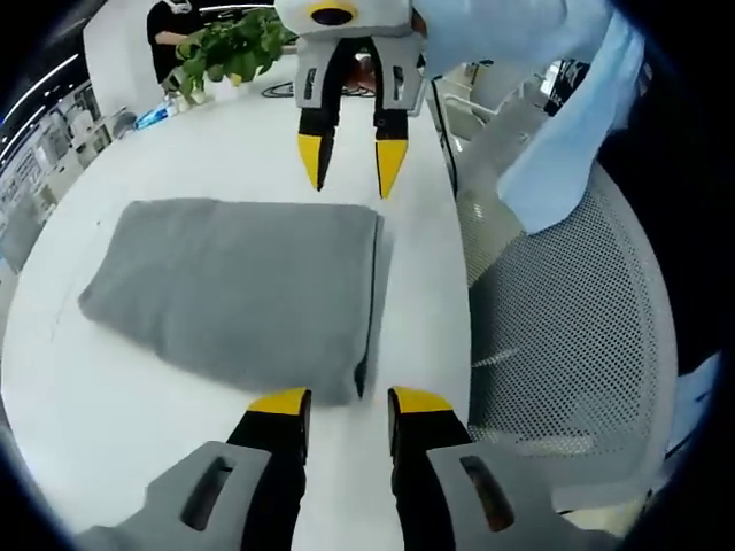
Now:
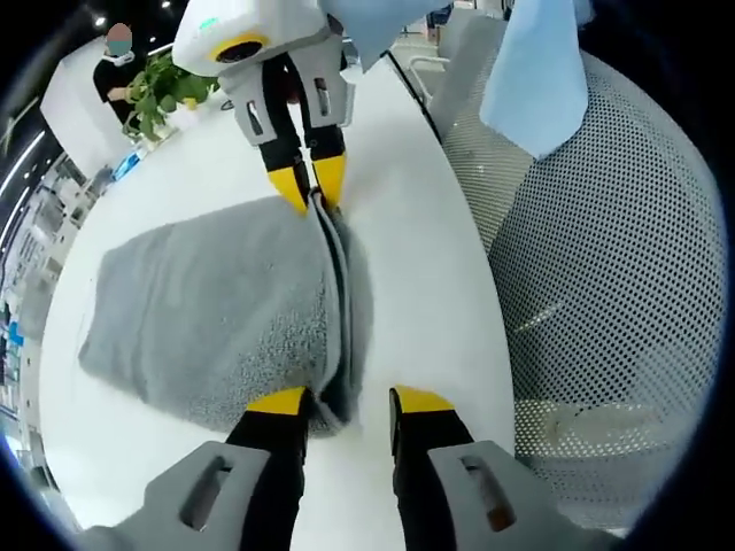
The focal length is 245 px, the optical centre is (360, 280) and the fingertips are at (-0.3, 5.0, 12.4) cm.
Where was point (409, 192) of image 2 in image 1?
[417, 224]
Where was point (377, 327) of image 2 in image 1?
[383, 333]
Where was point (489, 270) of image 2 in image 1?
[468, 308]
